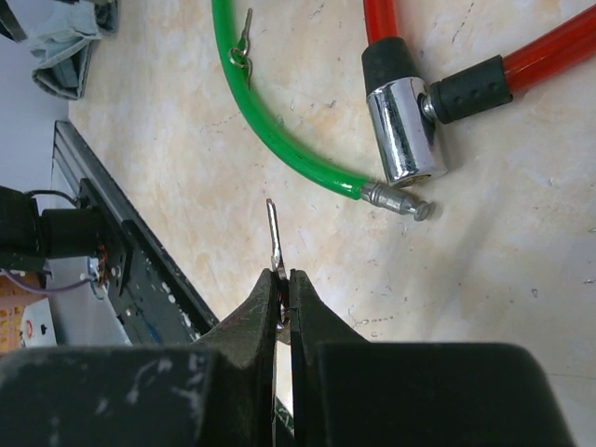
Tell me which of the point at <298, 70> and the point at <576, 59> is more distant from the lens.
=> Ranking the point at <298, 70> and the point at <576, 59> by depth, the farther comes out as the point at <298, 70>.
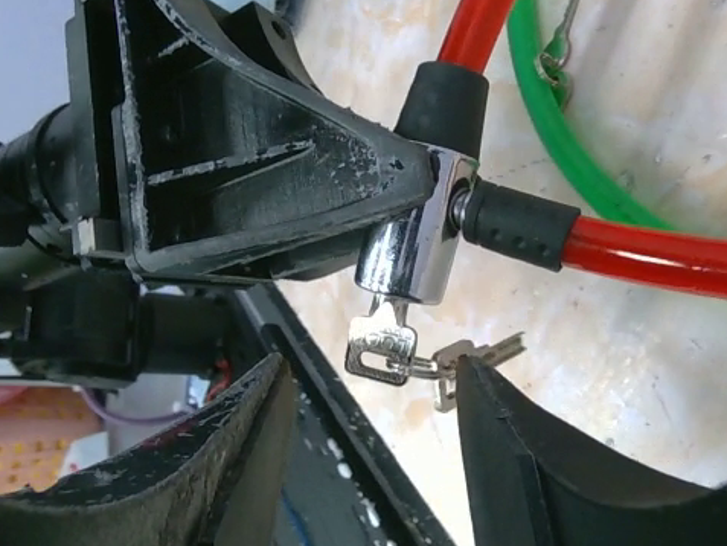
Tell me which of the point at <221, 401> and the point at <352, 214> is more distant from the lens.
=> Ranking the point at <221, 401> and the point at <352, 214> by depth, the farther comes out as the point at <352, 214>.
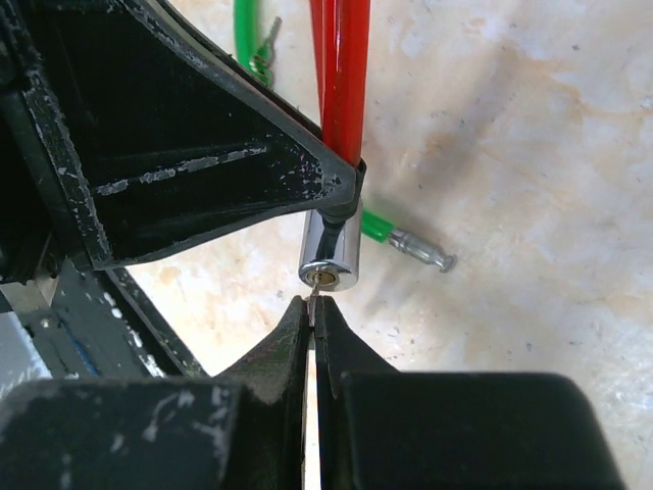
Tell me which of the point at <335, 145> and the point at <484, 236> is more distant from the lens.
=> Ranking the point at <335, 145> and the point at <484, 236> by depth, the farther comes out as the point at <484, 236>.
